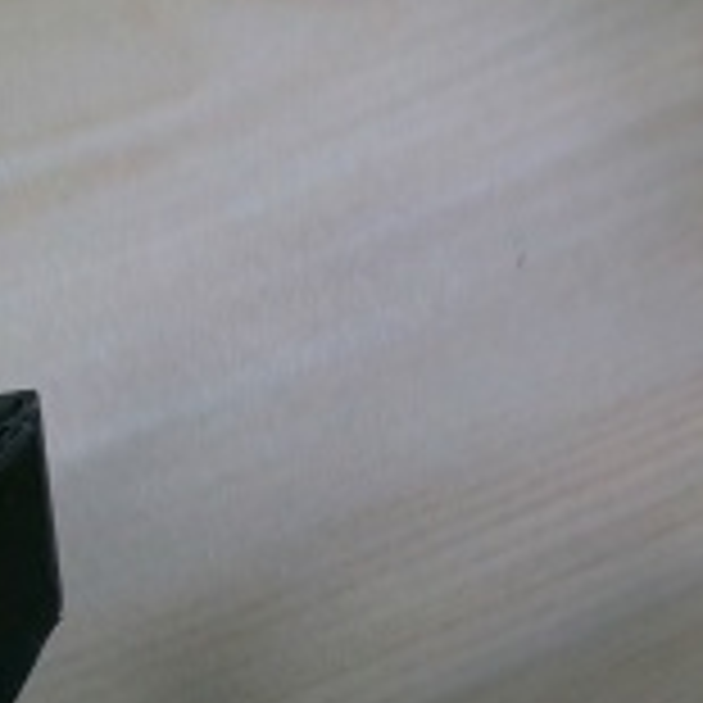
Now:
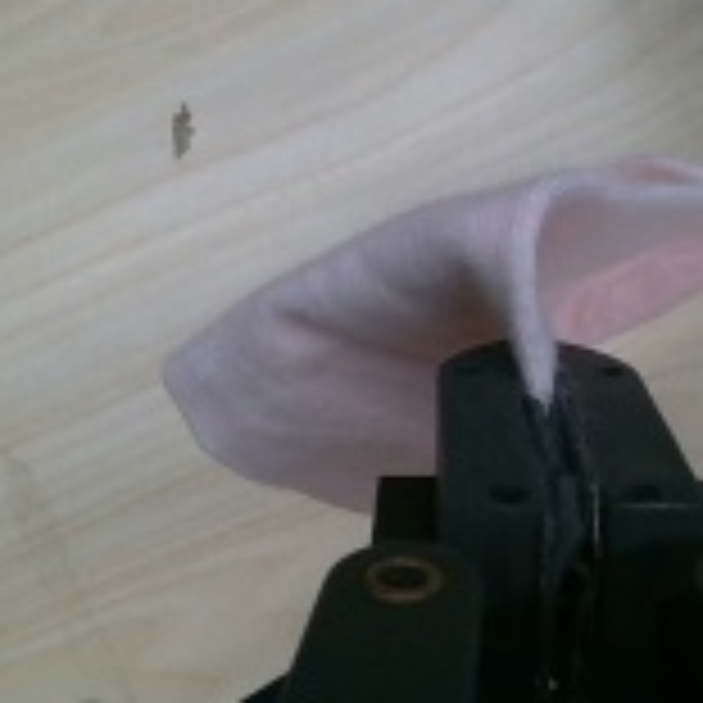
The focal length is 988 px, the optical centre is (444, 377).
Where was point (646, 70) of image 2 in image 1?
out of view
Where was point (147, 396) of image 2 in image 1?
out of view
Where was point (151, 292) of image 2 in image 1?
out of view
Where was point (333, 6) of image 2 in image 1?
out of view
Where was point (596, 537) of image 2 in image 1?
on the gripper
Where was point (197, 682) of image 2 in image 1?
out of view
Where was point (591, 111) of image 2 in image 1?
out of view
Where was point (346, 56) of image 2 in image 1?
out of view
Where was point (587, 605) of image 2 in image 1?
on the gripper
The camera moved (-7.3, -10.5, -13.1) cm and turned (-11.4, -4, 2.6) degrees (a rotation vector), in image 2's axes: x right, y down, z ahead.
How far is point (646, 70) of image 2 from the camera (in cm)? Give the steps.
Match in image 1: out of view, so can't triangulate
Depth ≈ 27.9 cm
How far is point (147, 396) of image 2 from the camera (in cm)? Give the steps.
Match in image 1: out of view, so can't triangulate
Depth ≈ 27.4 cm
